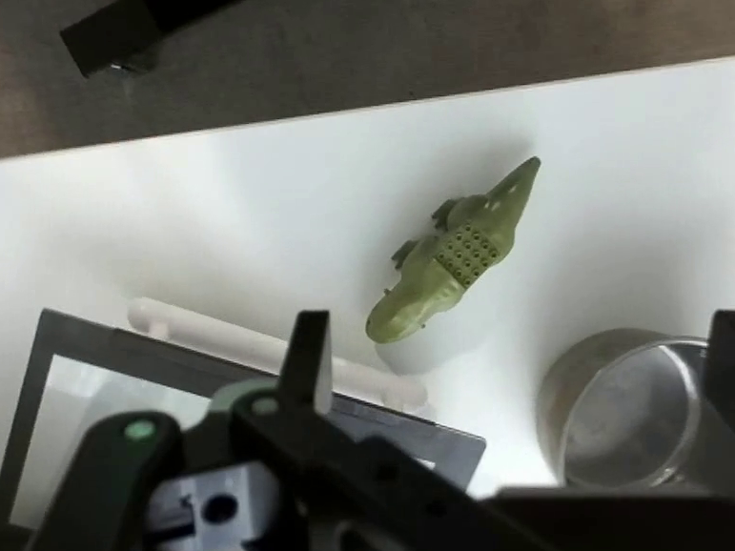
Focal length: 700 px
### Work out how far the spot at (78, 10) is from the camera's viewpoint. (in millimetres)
About 1125 mm

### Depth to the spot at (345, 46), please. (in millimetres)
About 1152 mm

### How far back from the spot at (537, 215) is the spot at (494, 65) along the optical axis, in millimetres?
About 681 mm

